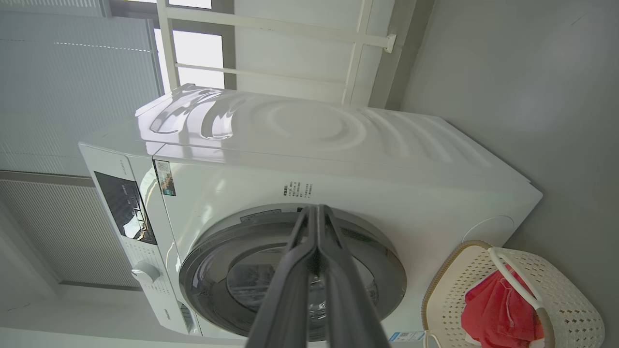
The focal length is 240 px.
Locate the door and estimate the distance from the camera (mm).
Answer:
[387,270], 466 mm

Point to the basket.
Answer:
(570,310)

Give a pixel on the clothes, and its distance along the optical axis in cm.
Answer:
[493,314], 42.2 cm

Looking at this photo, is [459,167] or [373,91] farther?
[373,91]

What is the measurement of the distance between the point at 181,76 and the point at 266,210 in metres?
1.304

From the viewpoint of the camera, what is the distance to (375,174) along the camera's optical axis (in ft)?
1.317

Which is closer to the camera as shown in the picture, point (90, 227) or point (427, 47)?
point (427, 47)

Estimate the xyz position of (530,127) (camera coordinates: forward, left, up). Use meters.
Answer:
(0.481, -0.467, 0.135)

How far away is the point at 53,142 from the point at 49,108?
263mm

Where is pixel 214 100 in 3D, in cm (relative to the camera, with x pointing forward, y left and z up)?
(60.6, 23.9, 23.4)

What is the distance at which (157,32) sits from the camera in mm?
1247

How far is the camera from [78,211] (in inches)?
71.31

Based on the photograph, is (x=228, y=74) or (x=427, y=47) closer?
(x=427, y=47)

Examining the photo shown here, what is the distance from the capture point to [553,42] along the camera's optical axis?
0.436 m

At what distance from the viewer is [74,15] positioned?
117.2 centimetres

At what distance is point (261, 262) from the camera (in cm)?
51.4

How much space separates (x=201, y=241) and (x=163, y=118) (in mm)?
263

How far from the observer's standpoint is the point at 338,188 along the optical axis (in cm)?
39.5

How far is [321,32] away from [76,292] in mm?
3073

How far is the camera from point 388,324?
67.3cm
